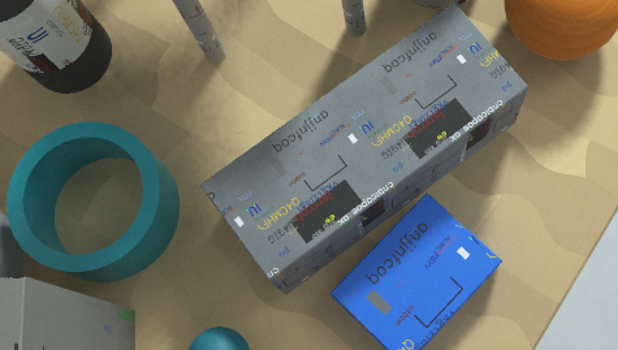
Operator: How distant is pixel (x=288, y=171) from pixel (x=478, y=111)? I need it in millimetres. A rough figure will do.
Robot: 120 mm
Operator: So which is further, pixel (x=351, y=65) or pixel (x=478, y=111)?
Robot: pixel (x=351, y=65)
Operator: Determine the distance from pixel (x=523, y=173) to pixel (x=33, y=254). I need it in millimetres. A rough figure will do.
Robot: 319 mm
